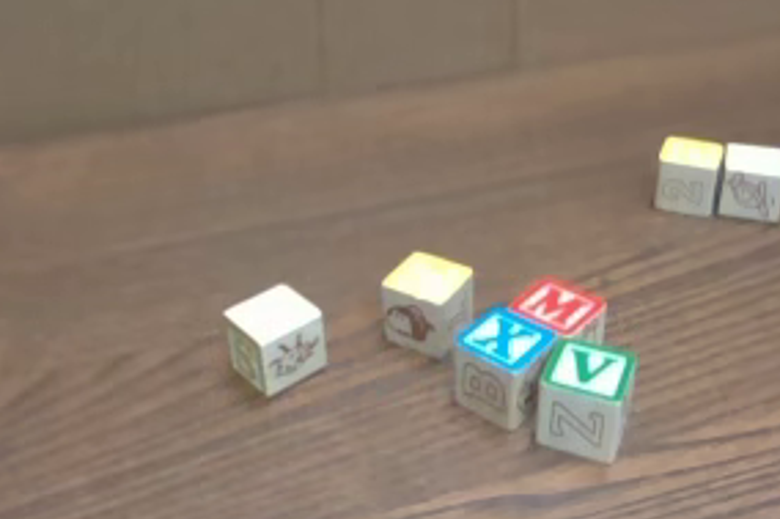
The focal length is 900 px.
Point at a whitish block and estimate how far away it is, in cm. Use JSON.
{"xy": [276, 319], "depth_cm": 36.2}
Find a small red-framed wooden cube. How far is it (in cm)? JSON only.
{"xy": [556, 303], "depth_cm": 36.4}
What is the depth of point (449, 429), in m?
0.345
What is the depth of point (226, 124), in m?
0.605
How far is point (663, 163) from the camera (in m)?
0.472
